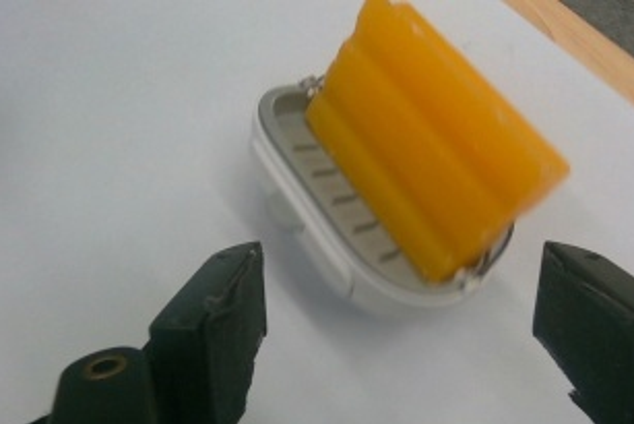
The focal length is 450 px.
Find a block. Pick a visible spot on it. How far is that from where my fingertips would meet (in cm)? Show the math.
Where the fingertips would meet: at (398, 274), depth ≈ 11.2 cm
Block: at (432, 156), depth ≈ 18.5 cm
Ahead = object depth - fingertip depth = 18.5 - 11.2 = 7.3 cm
Right of the fingertips ≈ 2.0 cm
Down from the fingertips ≈ -4.4 cm
Straight-line distance = sqrt(ahead^2 + right^2 + down^2) = sqrt(7.3^2 + 2.0^2 + (-4.4)^2) = 8.8 cm
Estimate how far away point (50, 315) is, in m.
0.214
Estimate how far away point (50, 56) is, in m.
0.276
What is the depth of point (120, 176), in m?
0.246
